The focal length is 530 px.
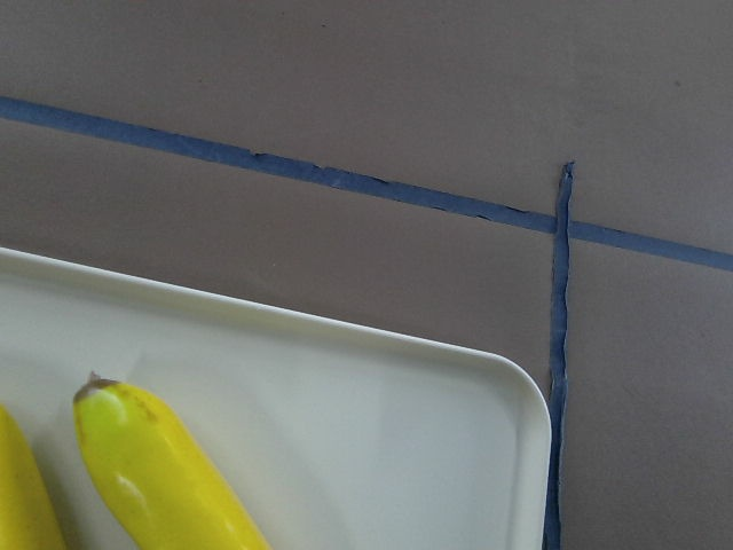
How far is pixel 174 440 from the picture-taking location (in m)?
0.193

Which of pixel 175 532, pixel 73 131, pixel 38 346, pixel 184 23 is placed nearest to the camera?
pixel 175 532

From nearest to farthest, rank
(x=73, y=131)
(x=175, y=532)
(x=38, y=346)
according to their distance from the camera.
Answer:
(x=175, y=532) < (x=38, y=346) < (x=73, y=131)

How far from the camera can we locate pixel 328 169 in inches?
10.34

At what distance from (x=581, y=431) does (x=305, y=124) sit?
20.6 centimetres

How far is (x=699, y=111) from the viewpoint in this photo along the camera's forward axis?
13.00 inches

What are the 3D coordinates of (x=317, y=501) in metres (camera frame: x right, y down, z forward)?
(-0.021, 0.096, 0.228)

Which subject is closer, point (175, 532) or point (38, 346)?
point (175, 532)

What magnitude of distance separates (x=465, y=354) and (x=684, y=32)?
0.873ft

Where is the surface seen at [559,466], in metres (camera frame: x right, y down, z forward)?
(0.094, 0.092, 0.260)

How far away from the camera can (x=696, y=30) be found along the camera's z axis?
0.344 metres

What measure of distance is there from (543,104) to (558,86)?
0.017m

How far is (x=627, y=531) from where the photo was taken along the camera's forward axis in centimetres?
26.2

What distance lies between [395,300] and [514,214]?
3.25 inches

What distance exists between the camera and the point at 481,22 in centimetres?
30.3

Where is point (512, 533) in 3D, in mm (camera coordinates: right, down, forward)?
(67, 117, 244)

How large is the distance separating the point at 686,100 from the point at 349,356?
0.267 metres

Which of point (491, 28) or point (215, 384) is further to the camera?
point (491, 28)

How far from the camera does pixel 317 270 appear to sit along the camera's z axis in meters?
0.251

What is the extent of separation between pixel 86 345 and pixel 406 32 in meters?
0.223

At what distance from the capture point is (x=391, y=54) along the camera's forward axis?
0.284 metres

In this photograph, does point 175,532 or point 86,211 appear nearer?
point 175,532

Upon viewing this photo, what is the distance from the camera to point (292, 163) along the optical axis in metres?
0.259
